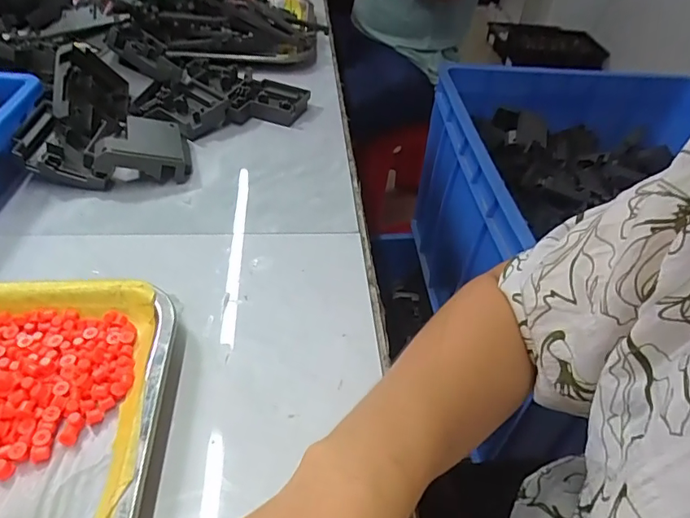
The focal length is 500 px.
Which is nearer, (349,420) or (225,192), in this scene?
(349,420)

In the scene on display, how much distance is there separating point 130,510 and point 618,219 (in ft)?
0.907

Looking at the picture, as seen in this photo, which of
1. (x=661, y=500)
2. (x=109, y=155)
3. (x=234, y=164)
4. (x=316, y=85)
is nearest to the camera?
(x=661, y=500)

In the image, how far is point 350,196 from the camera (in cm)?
47.3

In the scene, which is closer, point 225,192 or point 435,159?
point 225,192

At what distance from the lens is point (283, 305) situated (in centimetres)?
36.9

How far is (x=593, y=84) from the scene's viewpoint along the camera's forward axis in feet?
2.948

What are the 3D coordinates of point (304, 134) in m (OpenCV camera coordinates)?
(-0.045, -0.138, 0.553)

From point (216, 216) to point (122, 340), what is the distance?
0.495 ft

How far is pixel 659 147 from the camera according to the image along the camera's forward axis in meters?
0.932

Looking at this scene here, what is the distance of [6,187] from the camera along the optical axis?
0.435 metres

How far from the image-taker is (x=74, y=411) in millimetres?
284

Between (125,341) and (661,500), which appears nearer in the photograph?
(661,500)

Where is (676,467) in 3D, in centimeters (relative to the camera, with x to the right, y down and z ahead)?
(11.6, 7.3, 17.4)

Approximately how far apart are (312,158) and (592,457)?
1.235 feet

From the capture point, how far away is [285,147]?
52.4 centimetres

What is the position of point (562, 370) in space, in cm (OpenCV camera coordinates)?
(11.6, 5.9, 26.6)

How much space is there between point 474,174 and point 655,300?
20.18 inches

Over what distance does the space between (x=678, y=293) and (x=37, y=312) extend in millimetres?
359

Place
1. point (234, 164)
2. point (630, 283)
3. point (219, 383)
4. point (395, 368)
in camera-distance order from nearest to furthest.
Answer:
point (630, 283), point (395, 368), point (219, 383), point (234, 164)

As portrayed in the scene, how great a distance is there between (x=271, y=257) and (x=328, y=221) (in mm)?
68

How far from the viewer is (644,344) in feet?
0.691

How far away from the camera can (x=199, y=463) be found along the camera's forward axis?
0.278 m
